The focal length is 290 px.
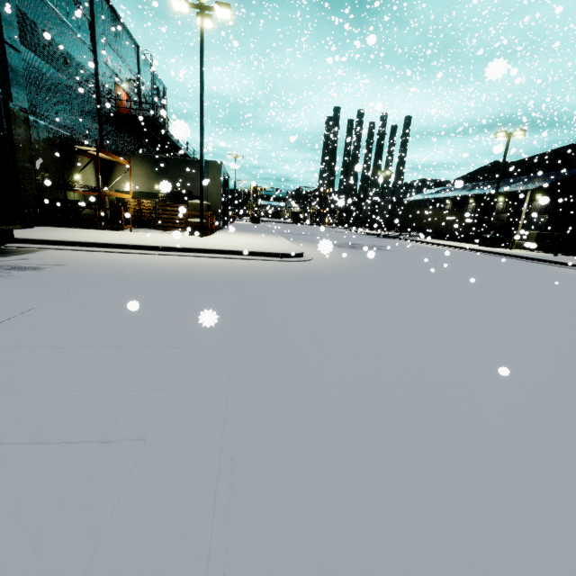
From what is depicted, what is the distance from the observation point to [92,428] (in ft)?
6.70

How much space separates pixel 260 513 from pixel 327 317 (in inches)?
133

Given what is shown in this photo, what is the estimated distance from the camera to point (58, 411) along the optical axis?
217 centimetres

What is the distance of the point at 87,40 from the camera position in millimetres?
18125

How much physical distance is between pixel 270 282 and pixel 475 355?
4503mm

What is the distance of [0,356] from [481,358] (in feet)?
17.7

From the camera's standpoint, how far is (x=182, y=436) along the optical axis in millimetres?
2029

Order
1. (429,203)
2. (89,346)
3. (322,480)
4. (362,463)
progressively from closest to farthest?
1. (322,480)
2. (362,463)
3. (89,346)
4. (429,203)

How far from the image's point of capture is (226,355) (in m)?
3.23

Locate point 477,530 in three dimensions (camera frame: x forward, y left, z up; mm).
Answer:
(1554, -1022, -1309)

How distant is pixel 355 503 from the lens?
1.65 m

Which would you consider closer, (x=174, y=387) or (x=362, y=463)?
(x=362, y=463)

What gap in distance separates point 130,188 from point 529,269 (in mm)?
24454

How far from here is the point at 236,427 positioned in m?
2.18

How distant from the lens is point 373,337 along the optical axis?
13.2ft

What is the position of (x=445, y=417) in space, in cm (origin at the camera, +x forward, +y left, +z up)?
(247, -135, -111)

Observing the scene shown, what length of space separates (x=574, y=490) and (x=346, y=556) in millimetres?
1612

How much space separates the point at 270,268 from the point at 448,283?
17.8 feet

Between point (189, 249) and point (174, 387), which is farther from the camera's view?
point (189, 249)

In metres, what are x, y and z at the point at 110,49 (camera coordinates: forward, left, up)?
(20.98, 12.95, 17.34)

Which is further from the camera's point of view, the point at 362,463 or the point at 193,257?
the point at 193,257

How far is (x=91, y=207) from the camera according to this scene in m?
14.2

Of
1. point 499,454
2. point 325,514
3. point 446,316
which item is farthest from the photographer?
point 446,316
